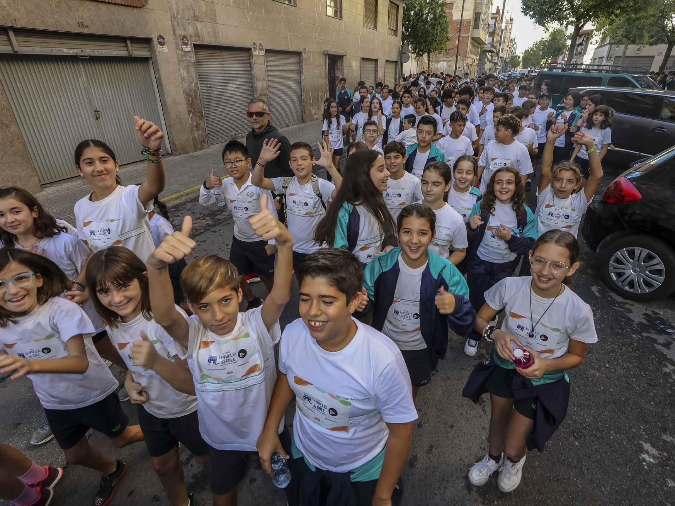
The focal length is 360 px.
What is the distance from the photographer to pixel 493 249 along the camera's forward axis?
3.33 m

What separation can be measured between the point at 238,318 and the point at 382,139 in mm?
6861

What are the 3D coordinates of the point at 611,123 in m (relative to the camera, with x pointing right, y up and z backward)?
(4.64, 2.18, -6.04)

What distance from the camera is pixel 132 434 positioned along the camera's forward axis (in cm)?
251

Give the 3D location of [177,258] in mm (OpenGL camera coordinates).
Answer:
(-618, -23, -1420)

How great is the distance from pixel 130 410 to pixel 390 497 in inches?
96.0

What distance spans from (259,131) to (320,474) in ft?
14.4

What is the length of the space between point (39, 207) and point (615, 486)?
14.2 ft

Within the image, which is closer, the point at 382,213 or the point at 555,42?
the point at 382,213

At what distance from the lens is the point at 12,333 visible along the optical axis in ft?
6.36

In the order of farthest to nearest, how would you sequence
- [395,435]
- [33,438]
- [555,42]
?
[555,42], [33,438], [395,435]

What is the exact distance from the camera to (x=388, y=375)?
146 cm

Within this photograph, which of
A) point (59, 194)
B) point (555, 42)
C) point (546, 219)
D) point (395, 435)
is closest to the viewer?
point (395, 435)

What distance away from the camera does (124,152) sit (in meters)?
9.65

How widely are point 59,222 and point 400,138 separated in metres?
4.99

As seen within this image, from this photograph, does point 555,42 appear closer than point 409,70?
No

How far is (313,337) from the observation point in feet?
5.22

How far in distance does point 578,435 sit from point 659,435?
0.60 meters

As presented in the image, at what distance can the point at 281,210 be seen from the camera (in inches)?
166

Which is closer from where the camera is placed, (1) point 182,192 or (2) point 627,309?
(2) point 627,309

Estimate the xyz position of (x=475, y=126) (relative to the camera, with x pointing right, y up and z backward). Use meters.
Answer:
(3.22, 2.93, -8.36)

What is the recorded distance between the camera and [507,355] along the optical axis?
190 centimetres

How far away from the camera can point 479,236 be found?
11.2 ft
